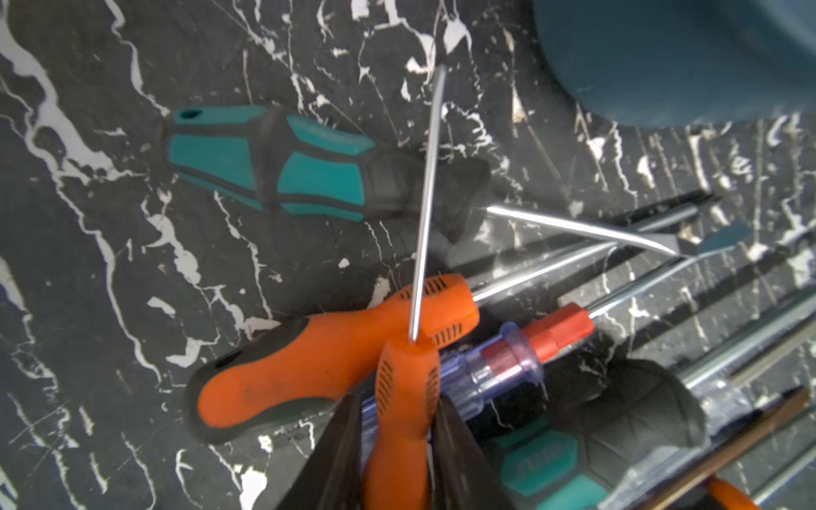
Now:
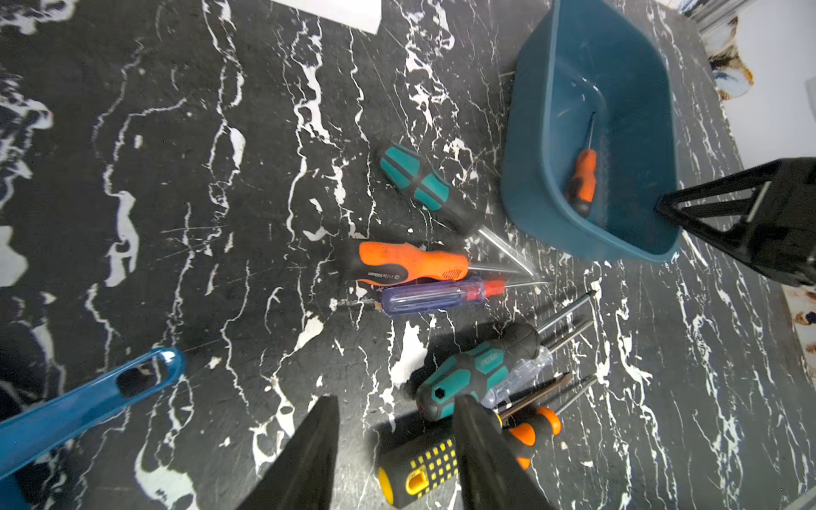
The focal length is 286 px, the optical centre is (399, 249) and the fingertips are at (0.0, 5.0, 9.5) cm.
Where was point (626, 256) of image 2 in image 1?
out of view
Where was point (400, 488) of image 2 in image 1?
out of view
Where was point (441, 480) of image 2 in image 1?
out of view
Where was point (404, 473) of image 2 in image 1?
out of view
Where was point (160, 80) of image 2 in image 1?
out of view
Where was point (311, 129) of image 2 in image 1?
[76, 169]
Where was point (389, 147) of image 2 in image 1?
[167, 145]
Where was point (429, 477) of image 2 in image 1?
out of view
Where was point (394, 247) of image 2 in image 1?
[267, 370]
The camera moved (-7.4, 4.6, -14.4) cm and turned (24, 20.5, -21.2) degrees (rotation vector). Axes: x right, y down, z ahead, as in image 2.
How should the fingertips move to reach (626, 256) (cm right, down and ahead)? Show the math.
Same point in image 1: out of view, so can't triangulate
Depth ~ 23.2 cm
Right of the camera = (x - centre x) * depth / focal length = (626 - 399) * 23.2 / 286 = 18.4 cm
Down from the camera = (y - centre y) * depth / focal length = (256 - 249) * 23.2 / 286 = 0.6 cm
From the fingertips = (right, down, depth) - fingertips = (18.4, 0.6, 23.2) - (0.0, 5.0, 9.5) = (18.4, -4.4, 13.7) cm
Would closing now pinch that exact spot? no
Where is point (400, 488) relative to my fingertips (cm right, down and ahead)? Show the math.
Same point in image 1: out of view, so can't triangulate
Depth ~ 16.7 cm
Right of the camera ~ 0.1 cm
Down from the camera ~ 13.1 cm
From the fingertips = (right, down, depth) - fingertips = (0.1, 13.1, 16.7) - (0.0, 5.0, 9.5) = (0.1, 8.1, 7.2) cm
Would closing now pinch that exact spot? no
